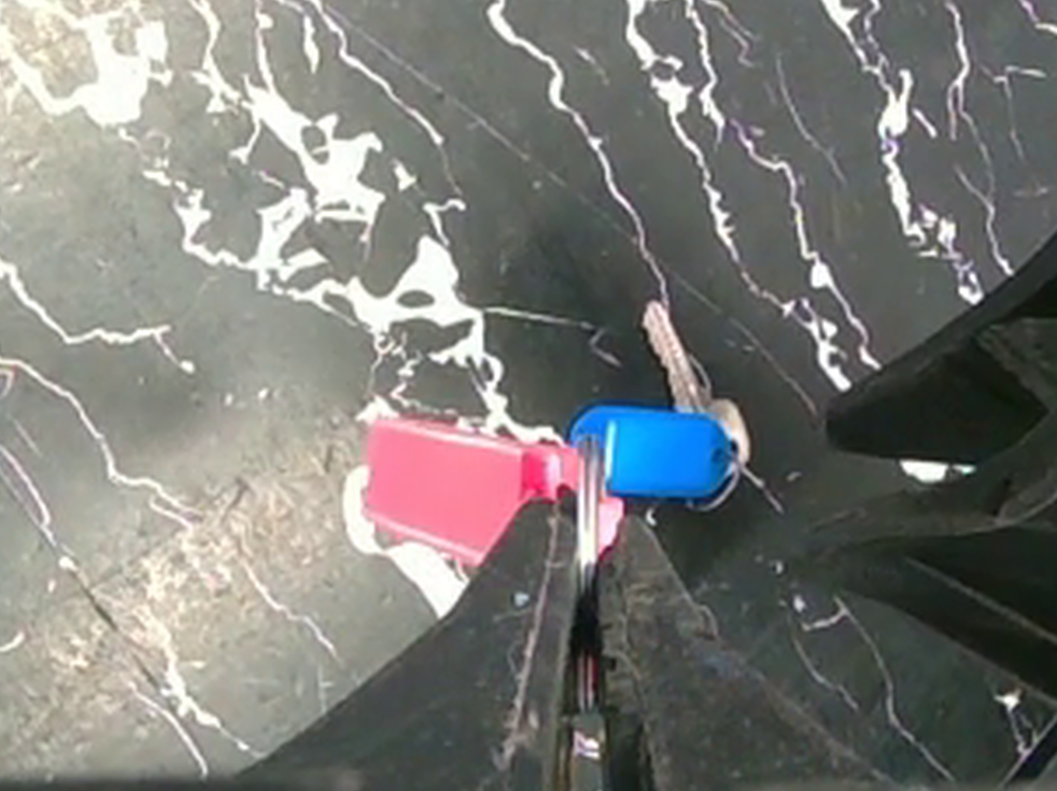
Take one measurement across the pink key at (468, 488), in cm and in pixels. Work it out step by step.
Physical size ≈ 1.8 cm
Opposite edges: (457, 559), (477, 431)
Size in the image = sqrt((477 - 457)^2 + (559 - 431)^2) = 130 px
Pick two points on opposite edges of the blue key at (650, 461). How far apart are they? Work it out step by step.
Physical size ≈ 2.3 cm
Opposite edges: (648, 499), (653, 412)
Size in the image = sqrt((653 - 648)^2 + (499 - 412)^2) = 87 px
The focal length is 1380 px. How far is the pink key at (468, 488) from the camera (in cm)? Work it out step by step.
Distance = focal length * physical size / size in the image = 1380 * 1.8 / 130 = 19.1 cm
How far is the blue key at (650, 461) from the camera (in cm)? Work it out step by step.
Distance = focal length * physical size / size in the image = 1380 * 2.3 / 87 = 36.5 cm
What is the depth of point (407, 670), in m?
0.093
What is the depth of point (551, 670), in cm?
9.4
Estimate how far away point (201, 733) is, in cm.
29.9
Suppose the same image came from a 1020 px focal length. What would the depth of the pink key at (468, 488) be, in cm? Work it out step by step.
Distance = focal length * physical size / size in the image = 1020 * 1.8 / 130 = 14.1 cm
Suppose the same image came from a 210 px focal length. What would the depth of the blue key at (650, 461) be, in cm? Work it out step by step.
Distance = focal length * physical size / size in the image = 210 * 2.3 / 87 = 5.6 cm
